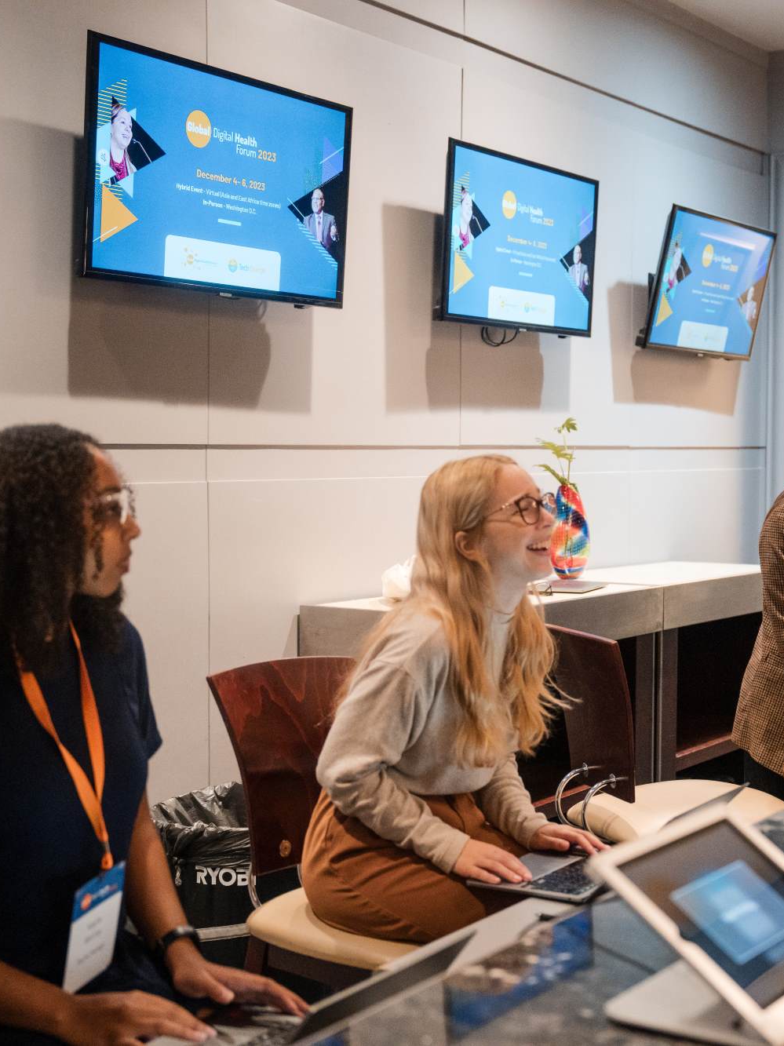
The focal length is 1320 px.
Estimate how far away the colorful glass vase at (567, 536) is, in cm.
428.1
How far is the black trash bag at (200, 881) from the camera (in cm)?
284.2
